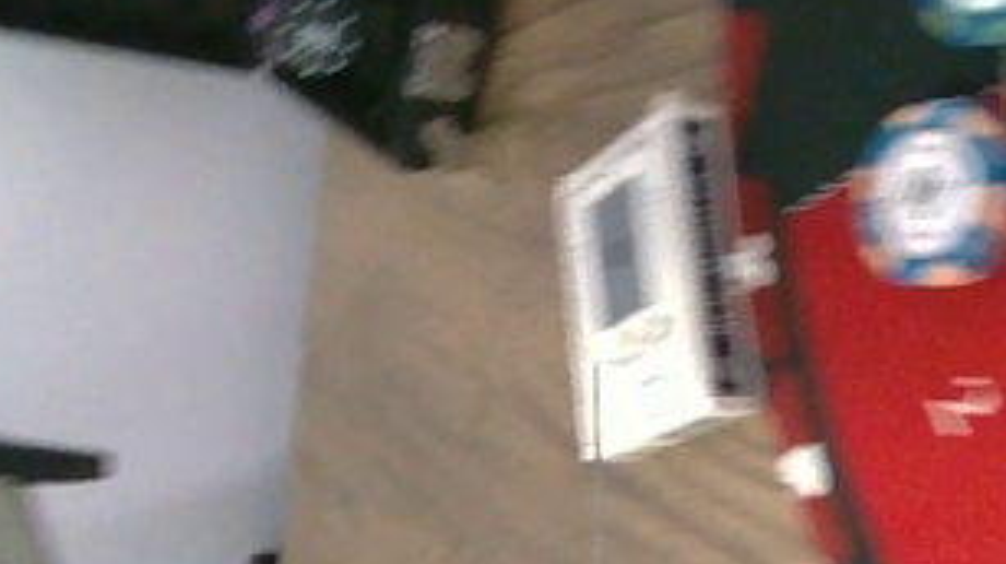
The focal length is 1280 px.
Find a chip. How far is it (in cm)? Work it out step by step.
Location: (935, 185)
Edges: (927, 102), (946, 288)
Apparent size = √((946 − 927)² + (288 − 102)²) = 187 px
Physical size ≈ 4.1 cm
Distance = focal length × physical size / apparent size = 1280 × 4.1 / 187 = 28.1 cm
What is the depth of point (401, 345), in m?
0.579
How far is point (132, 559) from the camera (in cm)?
75.8
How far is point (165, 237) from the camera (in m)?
0.710
